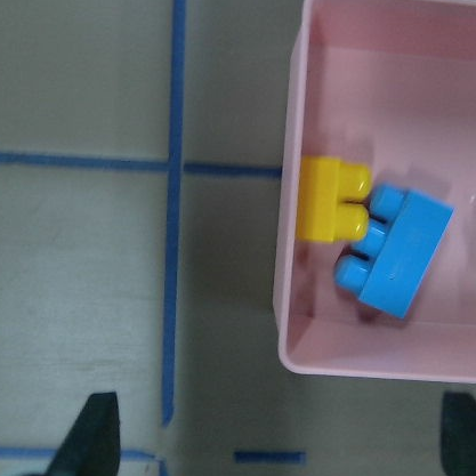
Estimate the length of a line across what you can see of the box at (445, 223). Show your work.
True span ~ 23.6 cm
Edge pixels: (436, 380), (458, 0)
Apparent span = sqrt((458 - 436)**2 + (380 - 0)**2) = 381 px
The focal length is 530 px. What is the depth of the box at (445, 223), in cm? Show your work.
Distance from the camera = focal length * true span / apparent span = 530 * 23.6 / 381 = 32.8 cm
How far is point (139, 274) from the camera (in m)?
0.429
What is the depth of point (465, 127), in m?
0.436
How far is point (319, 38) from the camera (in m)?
0.403
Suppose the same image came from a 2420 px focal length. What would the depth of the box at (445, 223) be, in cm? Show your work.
Distance from the camera = focal length * true span / apparent span = 2420 * 23.6 / 381 = 149.9 cm
